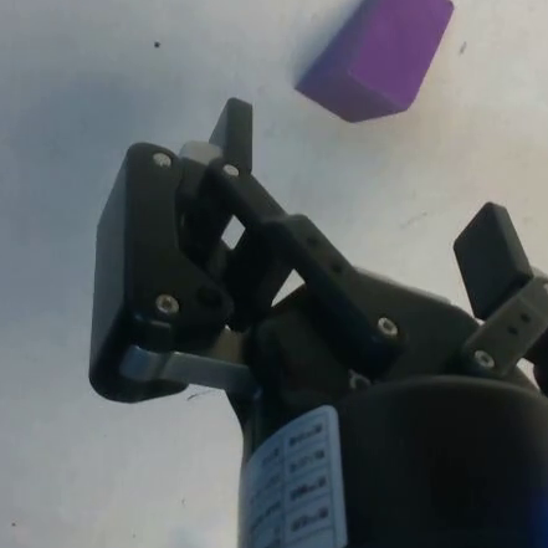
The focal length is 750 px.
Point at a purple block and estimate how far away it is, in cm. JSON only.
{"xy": [368, 75], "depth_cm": 25.0}
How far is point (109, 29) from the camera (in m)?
0.27
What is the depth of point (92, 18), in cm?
26.6
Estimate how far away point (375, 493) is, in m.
0.11
